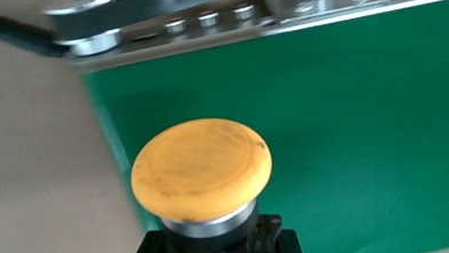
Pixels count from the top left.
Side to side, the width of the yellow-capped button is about 3.9 cm.
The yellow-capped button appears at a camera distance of 12.1 cm.
